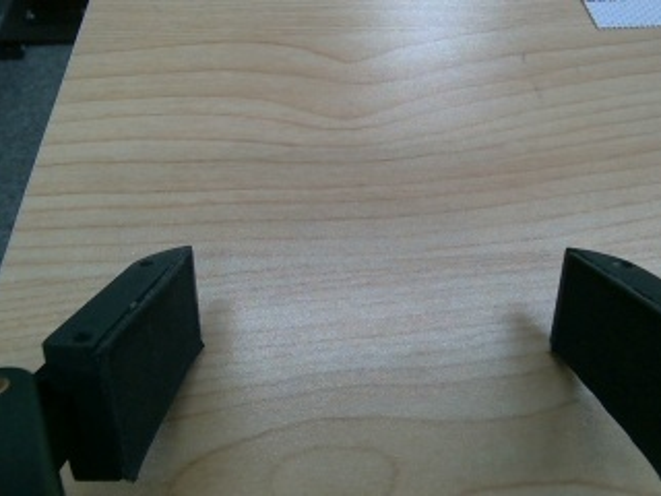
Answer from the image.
From the viewpoint of this photo, the spot at pixel 370,127 is 13.1 cm away.
The z-distance from the camera to the spot at pixel 647,406 is 6.7 cm.
The depth at the spot at pixel 139,27 is 15.4 cm.
